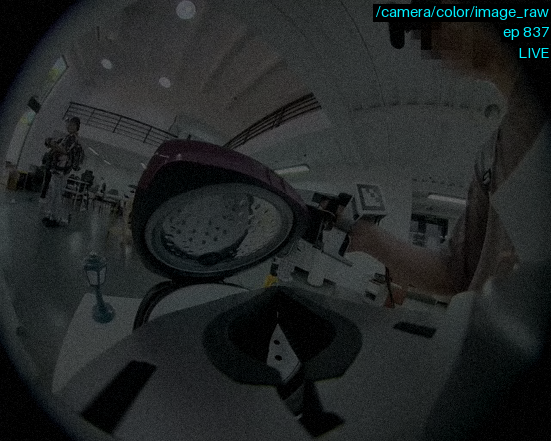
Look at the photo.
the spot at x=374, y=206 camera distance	0.19 m.
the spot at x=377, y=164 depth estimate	2.09 m.
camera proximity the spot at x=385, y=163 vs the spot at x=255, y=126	The spot at x=385, y=163.
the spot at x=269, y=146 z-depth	2.38 m.
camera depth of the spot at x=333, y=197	0.22 m.
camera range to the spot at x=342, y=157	2.40 m.
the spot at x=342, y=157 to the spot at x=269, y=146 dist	1.54 m.
